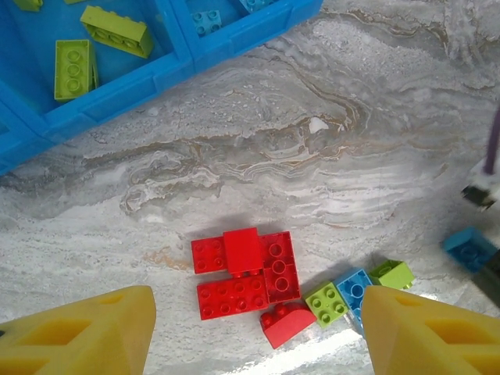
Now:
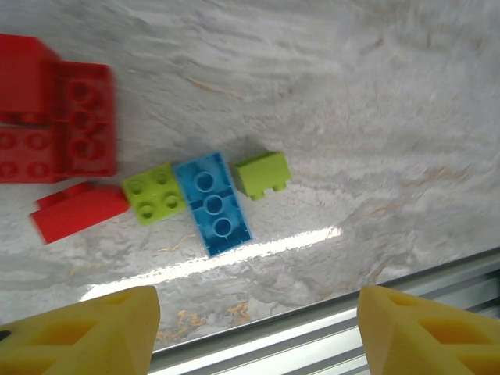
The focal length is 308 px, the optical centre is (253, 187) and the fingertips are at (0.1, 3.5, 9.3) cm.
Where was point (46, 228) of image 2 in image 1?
[273, 338]
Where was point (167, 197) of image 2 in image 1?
[336, 306]
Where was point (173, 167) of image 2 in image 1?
[336, 285]
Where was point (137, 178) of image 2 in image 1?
[315, 296]
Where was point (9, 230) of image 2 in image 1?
[239, 342]
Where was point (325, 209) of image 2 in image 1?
[440, 294]
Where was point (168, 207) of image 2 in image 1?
[337, 312]
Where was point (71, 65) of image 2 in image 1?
[270, 236]
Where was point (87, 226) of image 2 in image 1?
[297, 332]
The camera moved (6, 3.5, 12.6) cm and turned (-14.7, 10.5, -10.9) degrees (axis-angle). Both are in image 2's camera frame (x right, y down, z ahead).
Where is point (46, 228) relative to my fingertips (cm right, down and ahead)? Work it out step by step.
In image 1: (273, 338)
Lens distortion: small
Without the rotation = (273, 338) rotated by (14.7, -10.5, 10.9) degrees = (197, 246)
Shift in x = 197 − 46 = 151 px
Pixels from centre = 197 − 253 = -56 px
Depth = (focal length × move right − pixels from centre × move ahead) ÷ shift = (308 × 6 − (-56) × 12.6) ÷ 151 = (1848 − (-705.6)) ÷ 151 = 2553.6 ÷ 151 = 16.9 cm
Right of the camera ≈ -11.5 cm
Down from the camera ≈ 2.3 cm
From the fingertips = (right, down, depth) − fingertips = (-11.5, 2.3, 16.9) − (0.1, 3.5, 9.3) = (-11.6, -1.2, 7.6) cm
Between the fingers? no
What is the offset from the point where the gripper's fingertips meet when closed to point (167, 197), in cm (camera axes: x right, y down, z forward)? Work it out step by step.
In image 1: (336, 306)
Lens distortion: small
Without the rotation = (336, 306) rotated by (14.7, -10.5, 10.9) degrees = (260, 227)
Shift in x = 260 − 167 = 93 px
Pixels from centre = 260 − 253 = 7 px
Depth = (focal length × move right − pixels from centre × move ahead) ÷ shift = (308 × 6 − 7 × 12.6) ÷ 93 = (1848 − 88.2) ÷ 93 = 1759.8 ÷ 93 = 18.9 cm
Right of the camera = (x − centre x) × depth ÷ focal length = (167 − 253) × 18.9 ÷ 308 = -5.3 cm
Down from the camera = (y − centre y) × depth ÷ focal length = (197 − 187) × 18.9 ÷ 308 = 0.6 cm
From the fingertips = (right, down, depth) − fingertips = (-5.3, 0.6, 18.9) − (0.1, 3.5, 9.3) = (-5.4, -2.9, 9.6) cm
Between the fingers? no
